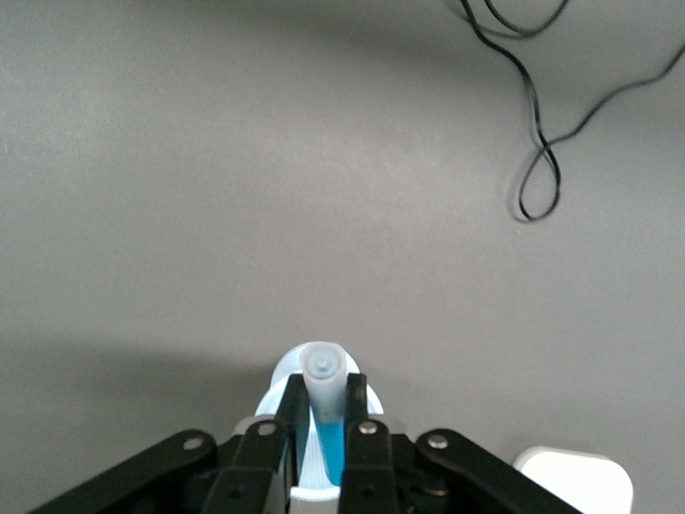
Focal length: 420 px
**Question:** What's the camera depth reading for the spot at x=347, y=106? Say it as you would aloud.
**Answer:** thirty-eight centimetres

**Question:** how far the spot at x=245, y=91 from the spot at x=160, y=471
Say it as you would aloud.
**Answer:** thirty-three centimetres

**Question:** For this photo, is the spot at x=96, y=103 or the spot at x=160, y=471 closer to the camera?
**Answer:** the spot at x=160, y=471

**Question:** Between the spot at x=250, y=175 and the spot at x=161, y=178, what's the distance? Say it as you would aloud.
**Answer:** eight centimetres

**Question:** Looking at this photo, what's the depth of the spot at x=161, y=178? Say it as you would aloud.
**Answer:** thirty-five centimetres

